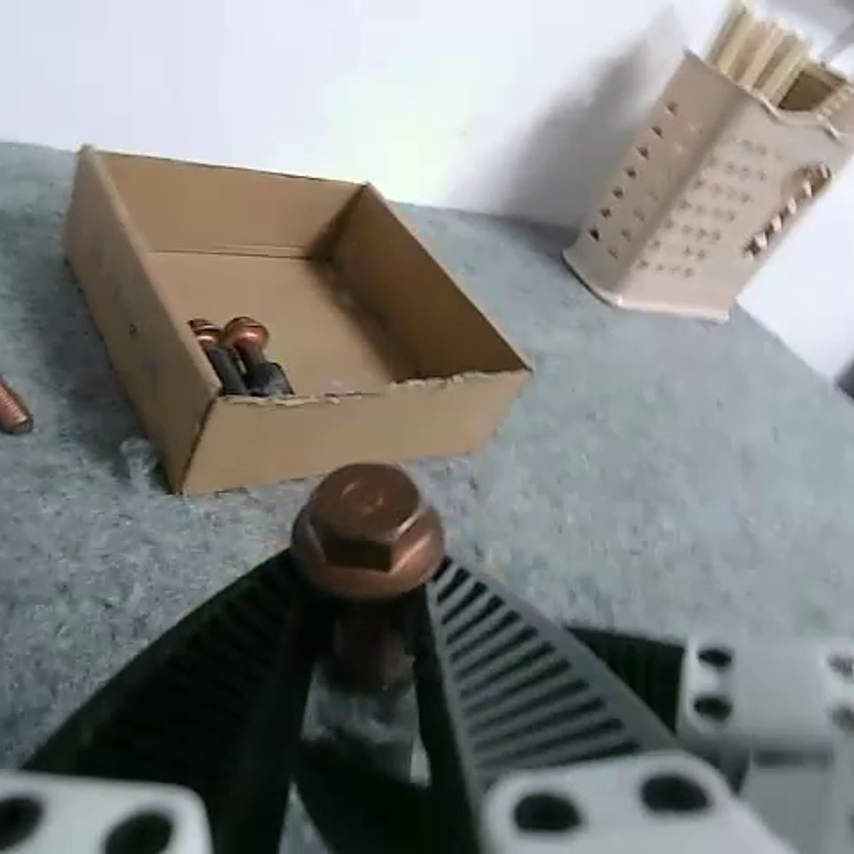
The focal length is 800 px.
Where would you grab the perforated beige holder at (723, 168), its left or right side, to pull it out toward the nearest side edge of the image? Return JSON. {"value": "right"}
After a pan to centre the perforated beige holder at (723, 168) that goes twice as far as needed, on which side of centre does the perforated beige holder at (723, 168) end up, right or left? Return JSON. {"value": "left"}
